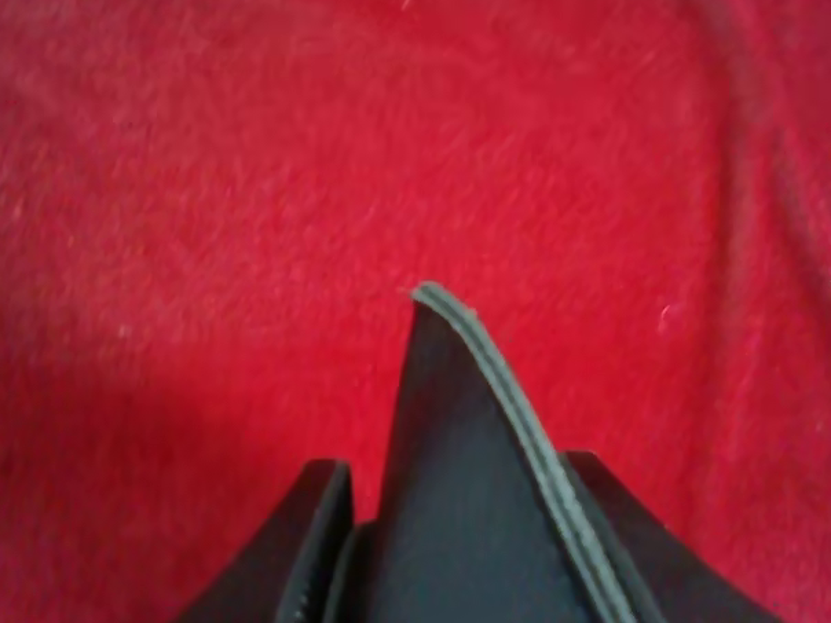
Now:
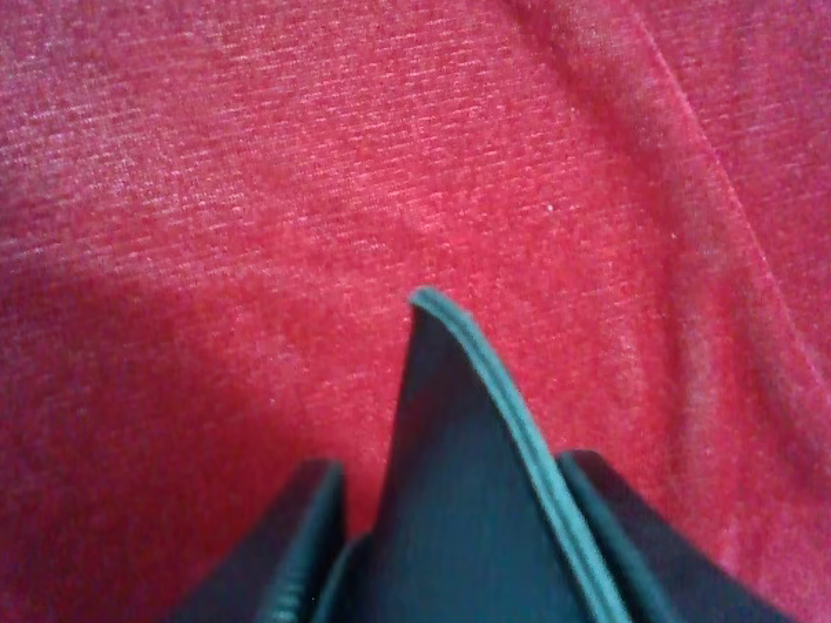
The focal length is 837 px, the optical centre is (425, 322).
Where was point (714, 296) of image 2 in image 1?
[751, 138]
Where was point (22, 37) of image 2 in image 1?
out of view
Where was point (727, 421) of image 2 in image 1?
[753, 234]
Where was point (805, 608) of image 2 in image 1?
[800, 398]
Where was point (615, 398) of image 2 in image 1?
[675, 195]
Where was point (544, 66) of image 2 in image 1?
out of view
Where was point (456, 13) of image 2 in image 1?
out of view
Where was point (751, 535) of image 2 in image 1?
[764, 327]
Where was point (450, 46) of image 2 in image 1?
out of view
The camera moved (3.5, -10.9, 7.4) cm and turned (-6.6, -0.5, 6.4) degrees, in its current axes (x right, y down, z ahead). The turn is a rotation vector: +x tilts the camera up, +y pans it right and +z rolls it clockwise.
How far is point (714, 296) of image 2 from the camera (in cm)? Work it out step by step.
In image 1: (751, 138)
Lens distortion: small
With the camera's turn undone = (751, 138) rotated by (6.6, 0.5, -6.4) degrees = (742, -4)
Parallax in y = -4 − 296 = -300 px
Pixels from centre = -4 − 322 = -326 px
Depth = (focal length × move down − pixels from centre × move ahead) ÷ parallax = (837 × (-10.9) − (-326) × 7.4) ÷ (-300) = (-9123.3 − (-2412.4)) ÷ (-300) = -6710.9 ÷ (-300) = 22.4 cm
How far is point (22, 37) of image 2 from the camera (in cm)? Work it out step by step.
In image 1: out of view, so can't triangulate
Depth ≈ 16.1 cm
